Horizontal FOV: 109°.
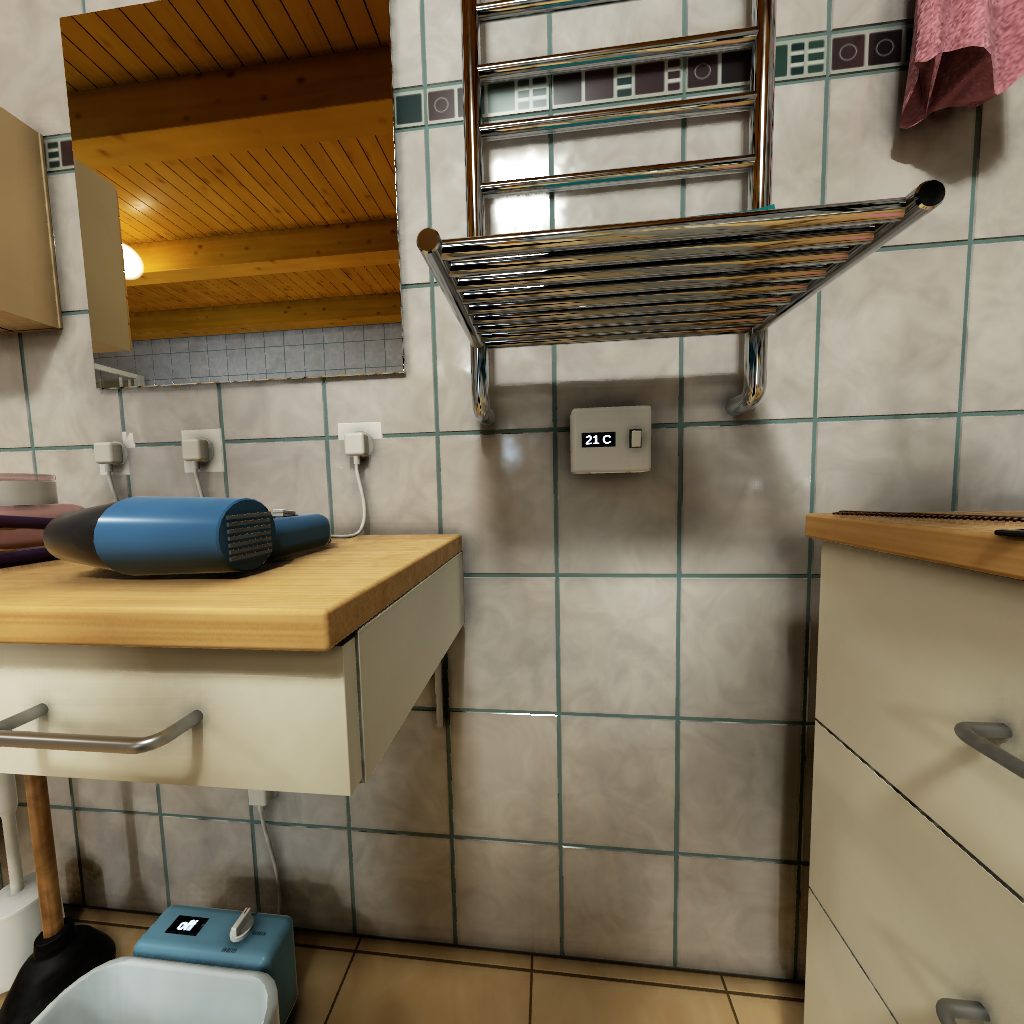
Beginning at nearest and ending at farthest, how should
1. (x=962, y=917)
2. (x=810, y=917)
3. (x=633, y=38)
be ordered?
(x=962, y=917) → (x=810, y=917) → (x=633, y=38)

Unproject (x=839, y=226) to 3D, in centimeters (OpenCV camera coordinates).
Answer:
(27.4, -23.9, 30.6)

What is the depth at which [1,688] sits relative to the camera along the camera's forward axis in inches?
12.01

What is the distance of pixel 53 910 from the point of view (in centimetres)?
64.1

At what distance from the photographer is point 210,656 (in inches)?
11.16

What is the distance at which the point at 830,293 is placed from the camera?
563 millimetres

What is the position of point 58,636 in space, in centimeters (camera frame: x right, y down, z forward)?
(-33.7, 9.2, 27.2)

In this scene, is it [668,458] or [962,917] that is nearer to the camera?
[962,917]

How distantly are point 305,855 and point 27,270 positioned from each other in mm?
1197

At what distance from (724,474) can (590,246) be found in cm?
42.5

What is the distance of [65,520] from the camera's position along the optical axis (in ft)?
1.157

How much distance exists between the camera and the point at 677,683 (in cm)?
63.0

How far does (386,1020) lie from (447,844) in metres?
0.248

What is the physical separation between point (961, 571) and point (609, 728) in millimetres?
518

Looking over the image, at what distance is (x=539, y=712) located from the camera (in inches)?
25.91

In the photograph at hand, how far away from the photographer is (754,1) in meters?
0.491

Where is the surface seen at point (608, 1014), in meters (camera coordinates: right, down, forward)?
(0.161, 0.837, 0.611)

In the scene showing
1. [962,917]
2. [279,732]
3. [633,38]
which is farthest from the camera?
[633,38]

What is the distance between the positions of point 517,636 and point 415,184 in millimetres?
787

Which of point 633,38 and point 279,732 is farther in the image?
point 633,38

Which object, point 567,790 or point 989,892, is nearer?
point 989,892

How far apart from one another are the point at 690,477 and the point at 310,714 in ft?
1.935

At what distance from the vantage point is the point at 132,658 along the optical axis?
0.953 feet
